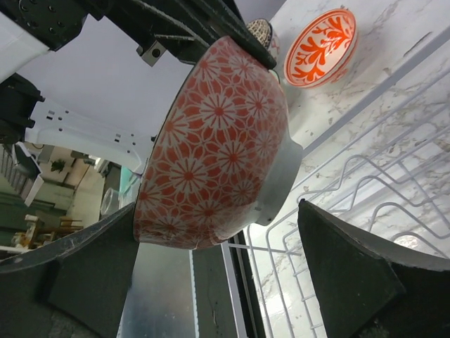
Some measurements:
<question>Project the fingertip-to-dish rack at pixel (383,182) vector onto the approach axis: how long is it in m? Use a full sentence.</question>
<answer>Projected onto the approach axis, the distance from the fingertips to the dish rack comes to 0.105 m.</answer>
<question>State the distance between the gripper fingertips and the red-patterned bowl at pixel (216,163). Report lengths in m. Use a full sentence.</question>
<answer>Measured at the fingertips, my distance to the red-patterned bowl at pixel (216,163) is 0.056 m.</answer>
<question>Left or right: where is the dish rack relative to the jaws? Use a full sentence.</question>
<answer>With respect to the fingers, the dish rack is located on the right.</answer>
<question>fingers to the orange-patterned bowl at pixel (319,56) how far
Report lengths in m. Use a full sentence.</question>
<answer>The straight-line distance between the gripper tips and the orange-patterned bowl at pixel (319,56) is 0.370 m.</answer>
